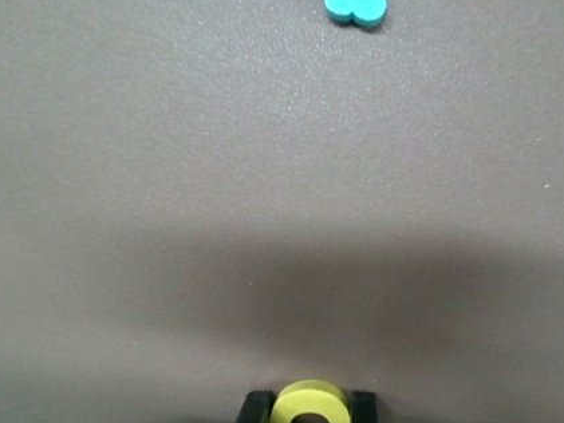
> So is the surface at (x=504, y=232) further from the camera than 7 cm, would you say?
Yes.
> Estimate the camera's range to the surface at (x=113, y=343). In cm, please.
16.0 cm.
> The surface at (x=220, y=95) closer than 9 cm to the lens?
No.
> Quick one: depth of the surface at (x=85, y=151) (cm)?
15.5 cm.
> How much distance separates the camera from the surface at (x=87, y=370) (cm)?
16.2 cm.
